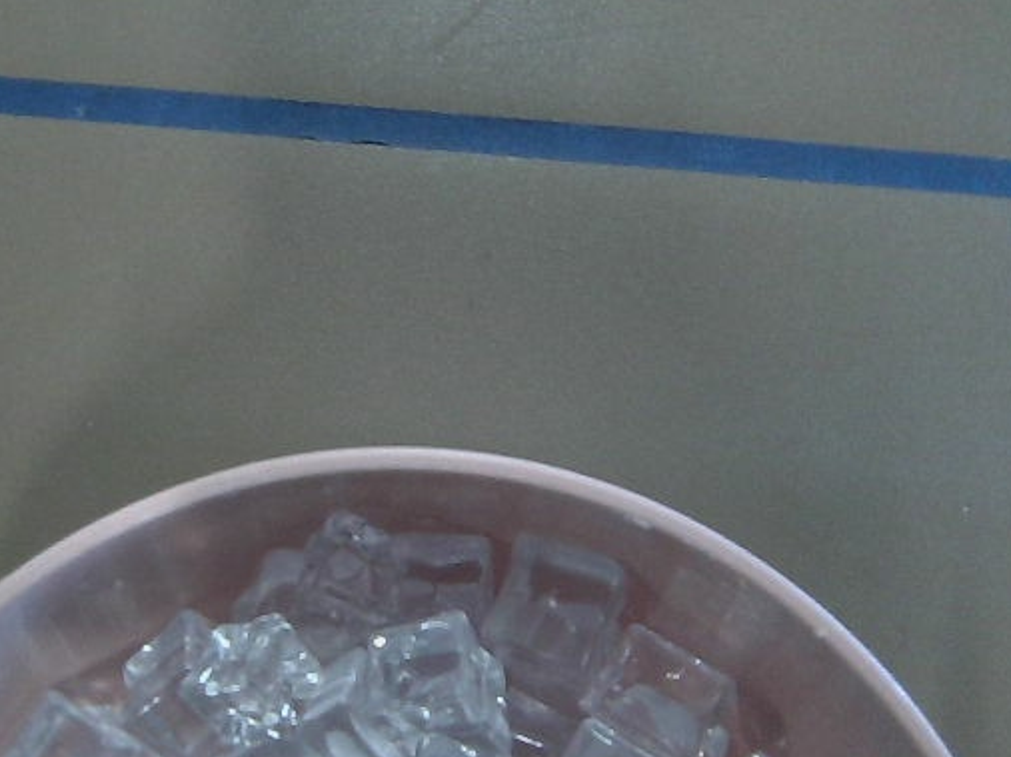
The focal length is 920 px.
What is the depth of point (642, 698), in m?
0.185
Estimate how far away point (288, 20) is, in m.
0.247
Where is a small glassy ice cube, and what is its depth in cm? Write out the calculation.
Position in the image: (552, 618)
Edge pixels: (526, 690), (581, 548)
Span in the image = sqrt((581 - 526)**2 + (690 - 548)**2) = 152 px
True span ~ 3.1 cm
Distance from the camera = focal length * true span / span in the image = 920 * 3.1 / 152 = 18.8 cm
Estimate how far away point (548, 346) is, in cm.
24.2
